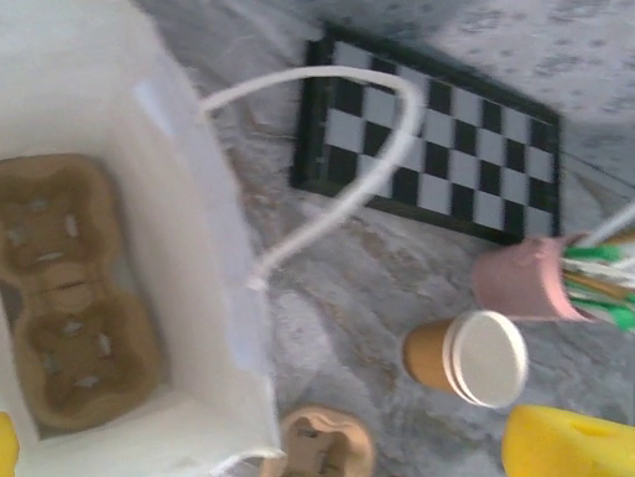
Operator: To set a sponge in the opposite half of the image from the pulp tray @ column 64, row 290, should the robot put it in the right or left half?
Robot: right
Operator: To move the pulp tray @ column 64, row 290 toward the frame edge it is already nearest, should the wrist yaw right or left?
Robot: right
